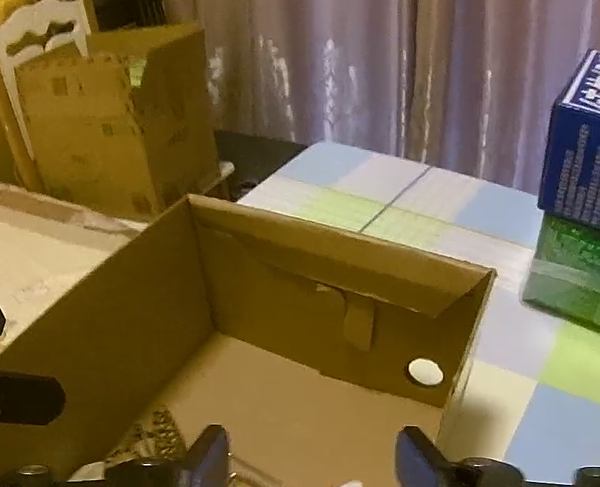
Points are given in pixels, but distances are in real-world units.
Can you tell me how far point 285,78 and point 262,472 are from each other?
60.05 inches

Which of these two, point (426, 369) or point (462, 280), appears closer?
point (462, 280)

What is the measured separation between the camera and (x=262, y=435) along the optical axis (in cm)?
35.3

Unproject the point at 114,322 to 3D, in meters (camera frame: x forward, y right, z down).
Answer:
(0.328, -0.119, 0.049)

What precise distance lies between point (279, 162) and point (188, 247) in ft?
4.262

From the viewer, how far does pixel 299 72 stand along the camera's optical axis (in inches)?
65.07

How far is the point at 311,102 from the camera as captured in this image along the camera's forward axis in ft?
5.549

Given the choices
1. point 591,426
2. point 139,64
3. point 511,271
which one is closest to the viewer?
point 591,426

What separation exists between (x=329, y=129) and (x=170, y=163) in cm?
67.5

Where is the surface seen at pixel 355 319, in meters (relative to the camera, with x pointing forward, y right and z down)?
(0.346, 0.036, 0.049)

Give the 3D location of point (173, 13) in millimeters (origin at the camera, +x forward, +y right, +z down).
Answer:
(1760, -446, -828)

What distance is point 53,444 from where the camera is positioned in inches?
11.48

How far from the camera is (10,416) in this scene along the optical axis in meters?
0.167

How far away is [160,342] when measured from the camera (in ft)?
1.240

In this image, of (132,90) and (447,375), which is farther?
(132,90)

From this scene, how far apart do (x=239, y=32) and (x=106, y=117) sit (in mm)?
747

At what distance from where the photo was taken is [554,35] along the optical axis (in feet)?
3.884

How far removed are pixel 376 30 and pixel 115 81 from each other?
769mm

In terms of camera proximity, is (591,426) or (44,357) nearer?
(44,357)

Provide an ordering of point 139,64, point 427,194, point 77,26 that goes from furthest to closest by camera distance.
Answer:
point 77,26 → point 139,64 → point 427,194

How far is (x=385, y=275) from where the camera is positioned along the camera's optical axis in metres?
0.315

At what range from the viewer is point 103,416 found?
33.1 cm

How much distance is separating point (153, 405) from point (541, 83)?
128.4 cm
